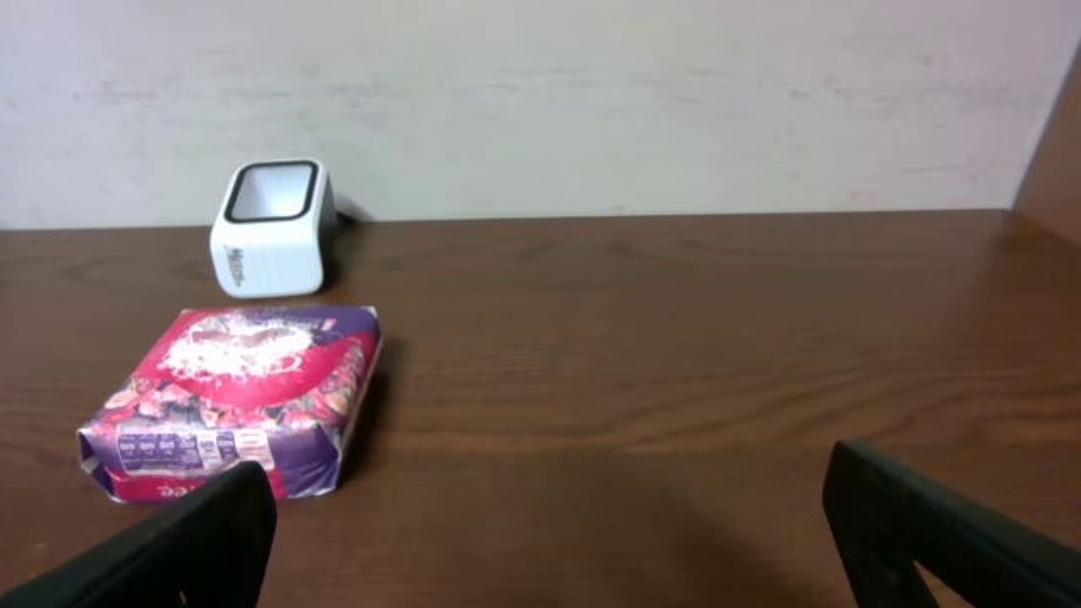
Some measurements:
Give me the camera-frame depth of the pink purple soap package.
About 11.2 inches.

